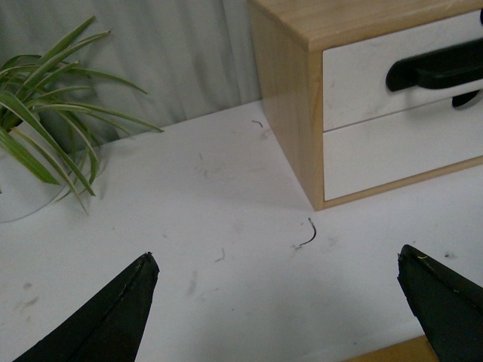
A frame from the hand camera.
In the left-right direction, the handle is displaced from the claw by 0.170 metres right.
The forward offset of the handle from the gripper's fingertips along the gripper's pointing direction is 0.189 metres.
From the wrist cam's viewpoint, getting the tool on the handle means going up.
